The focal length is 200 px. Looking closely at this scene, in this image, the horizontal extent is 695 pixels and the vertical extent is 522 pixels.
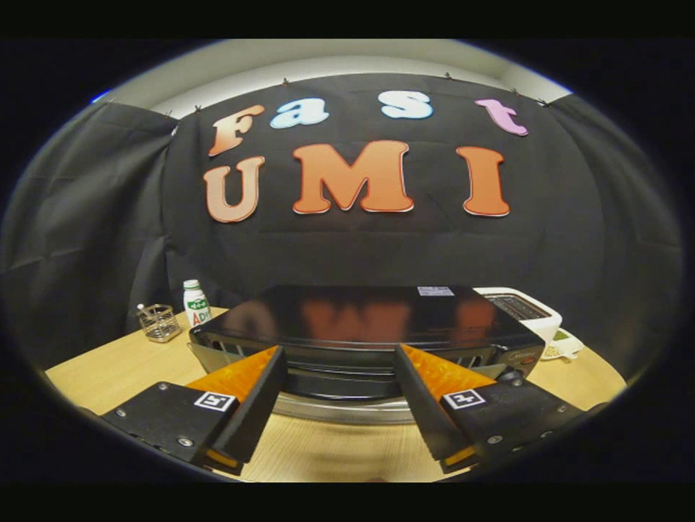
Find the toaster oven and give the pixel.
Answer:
[371,326]

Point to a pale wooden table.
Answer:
[110, 370]

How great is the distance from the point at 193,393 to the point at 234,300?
925 millimetres

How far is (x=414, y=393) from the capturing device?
0.309 ft

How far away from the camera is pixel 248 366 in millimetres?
104

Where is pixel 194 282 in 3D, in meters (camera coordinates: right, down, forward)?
(-0.386, 0.036, 0.398)

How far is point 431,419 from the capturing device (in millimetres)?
66

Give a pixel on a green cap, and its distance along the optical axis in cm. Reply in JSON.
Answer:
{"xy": [192, 284], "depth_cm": 39.3}

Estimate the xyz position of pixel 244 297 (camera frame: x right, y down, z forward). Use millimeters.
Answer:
(-484, 160, 849)

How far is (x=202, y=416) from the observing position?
44 mm

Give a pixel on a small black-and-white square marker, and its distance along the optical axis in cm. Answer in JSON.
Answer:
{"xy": [213, 401], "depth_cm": 5.6}

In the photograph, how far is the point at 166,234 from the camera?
2.033ft

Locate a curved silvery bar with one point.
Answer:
(342, 409)

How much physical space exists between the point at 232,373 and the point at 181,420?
0.056m

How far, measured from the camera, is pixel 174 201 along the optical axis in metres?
0.614

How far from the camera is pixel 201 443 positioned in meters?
0.029

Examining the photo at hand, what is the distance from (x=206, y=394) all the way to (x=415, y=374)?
117 millimetres

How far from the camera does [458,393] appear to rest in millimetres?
70

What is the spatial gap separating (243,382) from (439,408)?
105mm

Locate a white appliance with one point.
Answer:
(526, 308)
